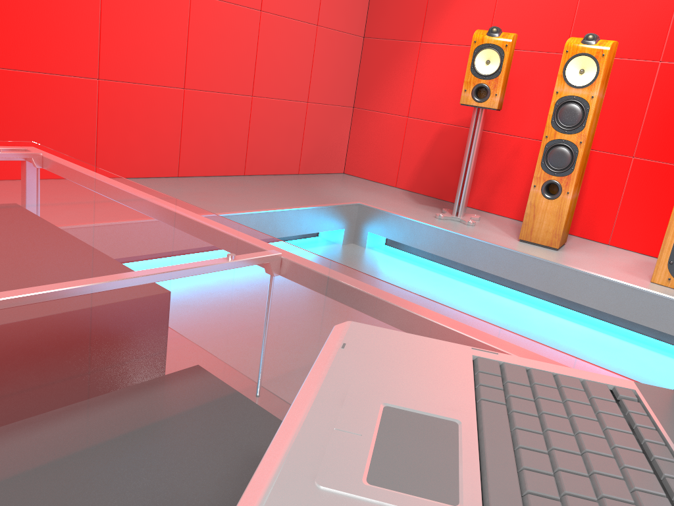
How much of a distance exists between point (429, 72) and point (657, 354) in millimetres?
2313

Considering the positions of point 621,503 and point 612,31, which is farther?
point 612,31

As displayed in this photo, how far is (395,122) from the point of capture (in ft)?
13.6

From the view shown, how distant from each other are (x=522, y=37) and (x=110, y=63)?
2343mm

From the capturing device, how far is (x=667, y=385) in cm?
219

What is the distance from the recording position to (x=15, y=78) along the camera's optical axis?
2.61 m

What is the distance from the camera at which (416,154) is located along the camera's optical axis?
4069 millimetres

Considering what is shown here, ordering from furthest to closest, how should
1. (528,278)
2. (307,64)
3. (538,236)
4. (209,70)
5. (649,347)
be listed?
(307,64) > (209,70) > (538,236) > (528,278) > (649,347)

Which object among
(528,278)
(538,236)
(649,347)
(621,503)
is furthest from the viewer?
(538,236)

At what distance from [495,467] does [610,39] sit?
135 inches

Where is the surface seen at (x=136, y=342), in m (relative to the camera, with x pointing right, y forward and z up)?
(-0.15, 0.43, -0.07)

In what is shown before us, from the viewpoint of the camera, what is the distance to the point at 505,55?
3.04 meters

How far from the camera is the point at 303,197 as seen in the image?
3.35 meters

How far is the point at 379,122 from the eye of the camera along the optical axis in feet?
13.9

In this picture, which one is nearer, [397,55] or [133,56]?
[133,56]

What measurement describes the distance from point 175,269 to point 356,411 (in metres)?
0.32

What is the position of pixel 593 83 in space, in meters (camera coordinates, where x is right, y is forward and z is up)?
(1.21, 2.76, 0.80)

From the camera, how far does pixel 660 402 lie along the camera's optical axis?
42 cm

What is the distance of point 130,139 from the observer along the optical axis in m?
3.11

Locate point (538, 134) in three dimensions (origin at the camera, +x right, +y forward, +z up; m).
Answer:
(1.21, 3.50, 0.71)

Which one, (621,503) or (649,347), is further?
(649,347)

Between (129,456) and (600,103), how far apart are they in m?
3.07

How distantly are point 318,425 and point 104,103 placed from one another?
9.81 ft
